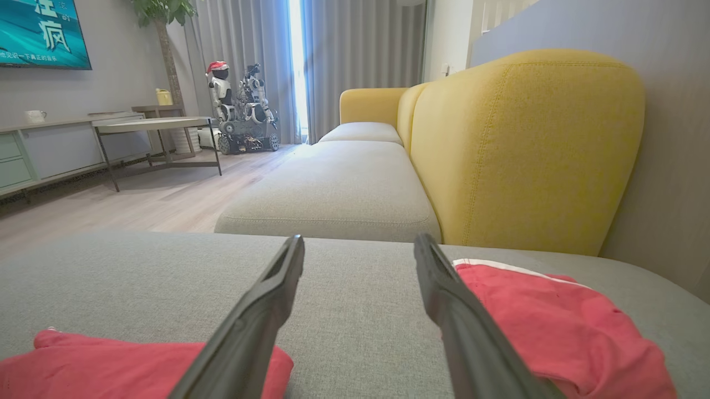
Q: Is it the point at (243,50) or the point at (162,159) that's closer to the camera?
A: The point at (162,159)
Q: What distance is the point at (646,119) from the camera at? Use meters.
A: 0.462 metres
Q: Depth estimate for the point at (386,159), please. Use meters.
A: 1.075 metres
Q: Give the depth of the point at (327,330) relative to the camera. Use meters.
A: 0.264 metres
